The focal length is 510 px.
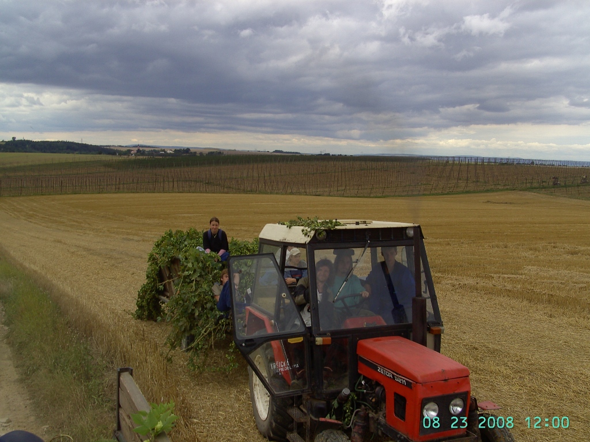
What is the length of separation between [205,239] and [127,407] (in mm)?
4032

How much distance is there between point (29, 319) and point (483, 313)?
25.3 ft

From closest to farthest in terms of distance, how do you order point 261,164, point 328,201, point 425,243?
point 425,243, point 328,201, point 261,164

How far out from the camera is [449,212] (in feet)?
105

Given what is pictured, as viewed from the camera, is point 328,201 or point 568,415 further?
point 328,201

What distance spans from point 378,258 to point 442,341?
3.71 m

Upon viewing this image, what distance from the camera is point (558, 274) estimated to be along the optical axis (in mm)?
13023

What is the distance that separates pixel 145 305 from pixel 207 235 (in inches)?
63.9

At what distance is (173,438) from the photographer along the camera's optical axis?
4.39 m

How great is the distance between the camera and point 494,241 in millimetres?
19188

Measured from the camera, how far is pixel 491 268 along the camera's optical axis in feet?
45.6

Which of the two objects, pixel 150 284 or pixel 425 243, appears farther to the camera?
pixel 425 243

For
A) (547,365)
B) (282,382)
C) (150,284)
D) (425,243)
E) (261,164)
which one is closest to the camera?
(282,382)

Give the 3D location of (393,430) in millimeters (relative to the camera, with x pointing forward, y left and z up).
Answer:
(3602, -691, -1473)

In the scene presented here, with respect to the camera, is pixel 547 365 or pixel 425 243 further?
pixel 425 243

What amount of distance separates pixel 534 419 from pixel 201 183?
6034cm

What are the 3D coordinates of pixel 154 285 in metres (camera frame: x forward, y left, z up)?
(8.27, 2.26, -1.04)

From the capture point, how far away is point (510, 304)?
1012cm

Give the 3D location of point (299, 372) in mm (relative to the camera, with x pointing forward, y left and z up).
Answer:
(4305, -41, -1271)

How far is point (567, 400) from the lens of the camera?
562cm

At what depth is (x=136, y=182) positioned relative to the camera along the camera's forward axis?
61906 millimetres

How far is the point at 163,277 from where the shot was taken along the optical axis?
8.22 m

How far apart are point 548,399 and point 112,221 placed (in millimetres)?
26650
